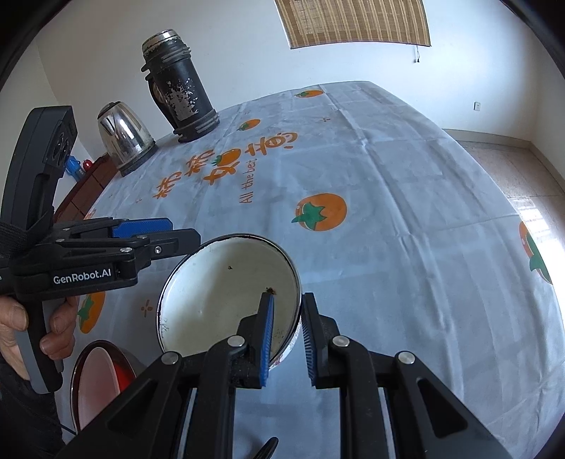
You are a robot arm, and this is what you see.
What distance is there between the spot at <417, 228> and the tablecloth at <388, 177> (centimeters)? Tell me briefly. The distance of the spot at <417, 228> from the tablecloth at <388, 177> is about 8.0 cm.
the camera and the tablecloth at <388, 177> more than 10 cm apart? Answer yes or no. yes
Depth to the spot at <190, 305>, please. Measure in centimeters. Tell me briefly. The camera is separated from the spot at <190, 305> by 15.2 cm.
